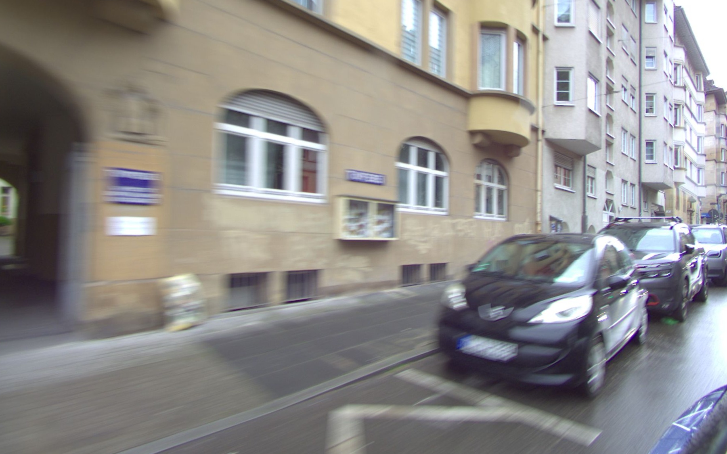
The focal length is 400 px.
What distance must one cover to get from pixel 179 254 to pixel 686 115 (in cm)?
4073

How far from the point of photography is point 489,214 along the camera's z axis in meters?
11.5

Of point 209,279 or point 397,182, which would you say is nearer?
point 209,279

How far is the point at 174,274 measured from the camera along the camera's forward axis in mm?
5401

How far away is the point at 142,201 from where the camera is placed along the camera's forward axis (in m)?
4.97

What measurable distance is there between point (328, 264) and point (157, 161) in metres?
3.28

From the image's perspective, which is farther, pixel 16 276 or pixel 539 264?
pixel 16 276

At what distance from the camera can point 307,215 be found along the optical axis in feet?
22.8

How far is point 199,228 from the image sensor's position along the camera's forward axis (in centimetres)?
564

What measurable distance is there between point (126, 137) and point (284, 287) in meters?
3.30

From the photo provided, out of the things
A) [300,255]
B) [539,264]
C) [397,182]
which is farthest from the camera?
[397,182]

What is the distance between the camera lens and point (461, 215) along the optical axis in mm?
10253

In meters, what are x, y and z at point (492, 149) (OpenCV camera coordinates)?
(3.70, -2.14, 11.46)

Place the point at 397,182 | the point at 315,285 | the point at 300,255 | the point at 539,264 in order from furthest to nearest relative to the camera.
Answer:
the point at 397,182, the point at 315,285, the point at 300,255, the point at 539,264

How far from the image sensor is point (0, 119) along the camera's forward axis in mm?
9316

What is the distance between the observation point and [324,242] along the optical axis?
23.6 ft

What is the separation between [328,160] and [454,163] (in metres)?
4.03

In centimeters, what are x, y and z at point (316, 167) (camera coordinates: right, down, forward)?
(-90, -111, 770)

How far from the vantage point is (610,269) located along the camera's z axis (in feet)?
16.1

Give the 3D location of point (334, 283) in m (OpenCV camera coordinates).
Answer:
(-0.54, 1.00, 7.36)

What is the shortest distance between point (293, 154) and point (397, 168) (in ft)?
10.1

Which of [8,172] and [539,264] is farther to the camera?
[8,172]

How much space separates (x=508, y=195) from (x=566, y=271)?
765 cm
